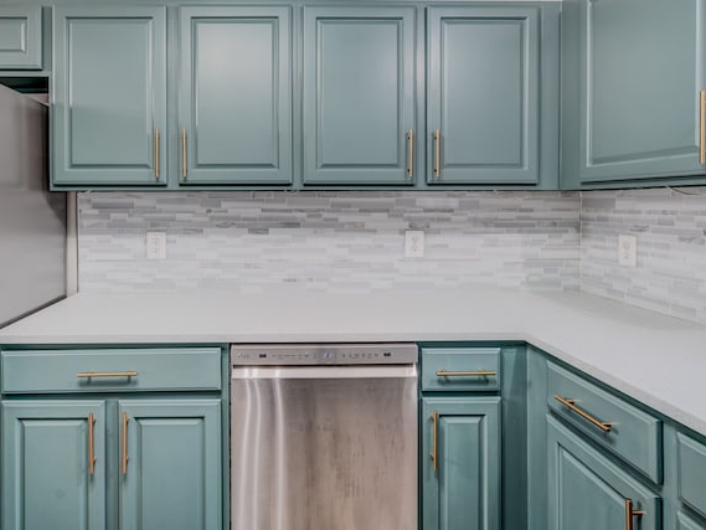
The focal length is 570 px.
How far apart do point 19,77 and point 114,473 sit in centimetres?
143

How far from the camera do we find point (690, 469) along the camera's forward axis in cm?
105

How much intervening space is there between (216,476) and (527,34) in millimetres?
1859

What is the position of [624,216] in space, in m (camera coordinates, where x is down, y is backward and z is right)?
(-0.18, -2.16, 1.02)

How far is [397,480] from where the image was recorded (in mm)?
1741

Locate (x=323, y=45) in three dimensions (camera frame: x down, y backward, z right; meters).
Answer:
(-0.79, -2.06, -0.11)

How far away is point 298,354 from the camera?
5.66ft

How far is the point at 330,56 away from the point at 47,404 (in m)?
1.48

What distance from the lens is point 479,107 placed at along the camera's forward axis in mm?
2089

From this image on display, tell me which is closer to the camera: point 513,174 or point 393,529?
point 393,529

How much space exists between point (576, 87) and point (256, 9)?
1.16m

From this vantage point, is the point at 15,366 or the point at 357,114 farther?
the point at 357,114

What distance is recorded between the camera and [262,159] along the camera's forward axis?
206 cm

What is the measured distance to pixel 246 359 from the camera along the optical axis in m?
1.73

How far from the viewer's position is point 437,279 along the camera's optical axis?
2.46m

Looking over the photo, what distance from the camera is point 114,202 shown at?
2369mm

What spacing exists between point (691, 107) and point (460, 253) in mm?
1179

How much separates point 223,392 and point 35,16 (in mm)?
1492

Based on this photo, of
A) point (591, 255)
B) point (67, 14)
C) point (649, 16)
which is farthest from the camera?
point (591, 255)

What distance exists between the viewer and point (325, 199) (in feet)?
7.92

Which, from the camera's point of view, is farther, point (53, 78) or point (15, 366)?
point (53, 78)

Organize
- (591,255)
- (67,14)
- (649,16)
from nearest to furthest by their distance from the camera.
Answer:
1. (649,16)
2. (67,14)
3. (591,255)

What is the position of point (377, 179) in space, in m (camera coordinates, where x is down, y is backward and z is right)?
(-0.31, -2.09, 0.09)
